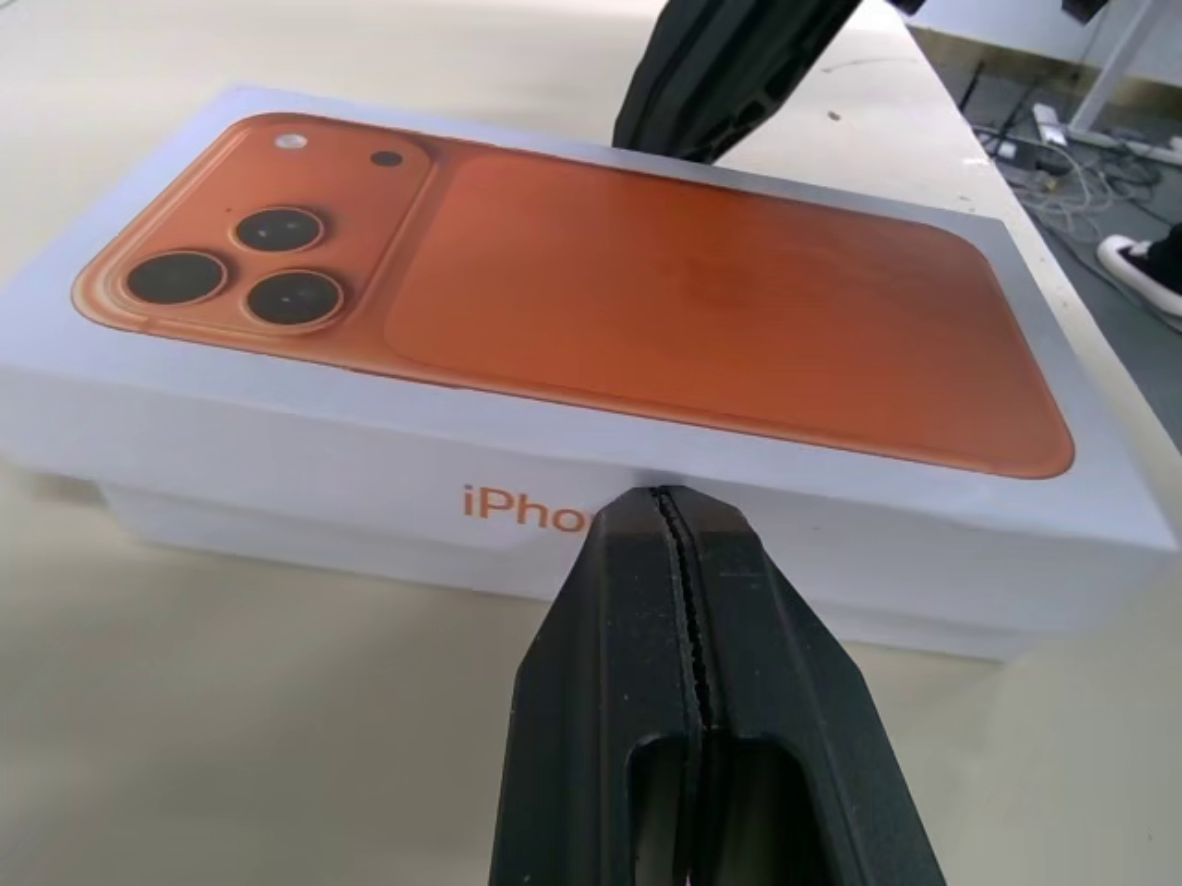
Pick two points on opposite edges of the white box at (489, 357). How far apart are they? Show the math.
True span ~ 16.8 cm
Edges: (13, 285), (1129, 455)
Span in the image = sqrt((1129 - 13)**2 + (455 - 285)**2) = 1129 px
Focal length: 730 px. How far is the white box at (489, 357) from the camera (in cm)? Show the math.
Depth = focal length * true span / span in the image = 730 * 16.8 / 1129 = 10.9 cm
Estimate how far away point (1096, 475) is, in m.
0.10
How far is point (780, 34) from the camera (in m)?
0.15
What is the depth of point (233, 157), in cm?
13.5
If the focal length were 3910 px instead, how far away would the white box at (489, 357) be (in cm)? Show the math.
Depth = focal length * true span / span in the image = 3910 * 16.8 / 1129 = 58.2 cm
